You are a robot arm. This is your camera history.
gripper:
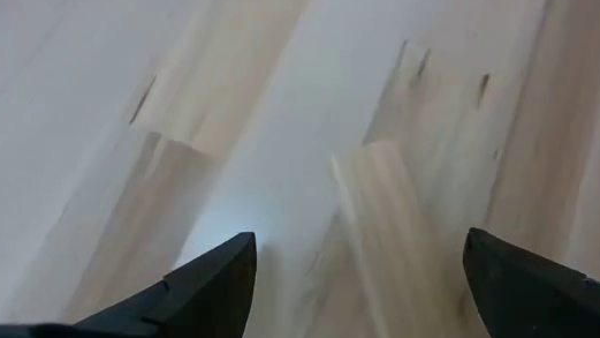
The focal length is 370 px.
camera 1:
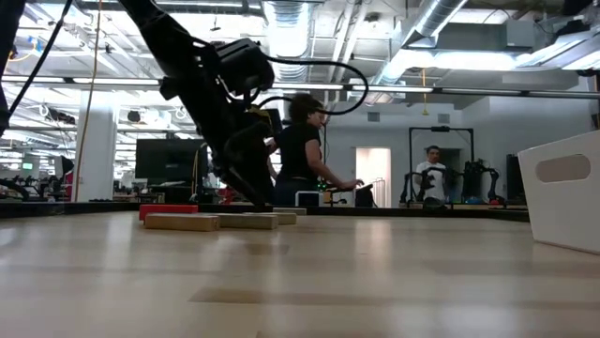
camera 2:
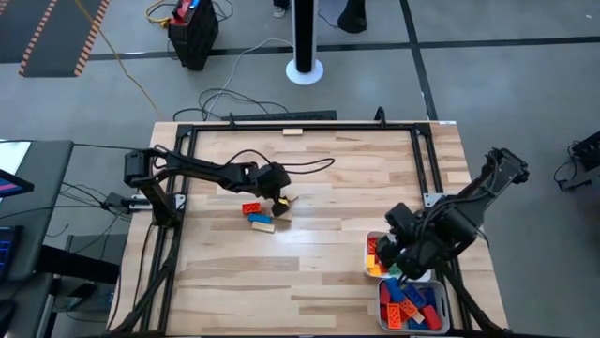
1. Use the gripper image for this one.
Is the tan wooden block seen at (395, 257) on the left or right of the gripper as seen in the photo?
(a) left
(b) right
(b) right
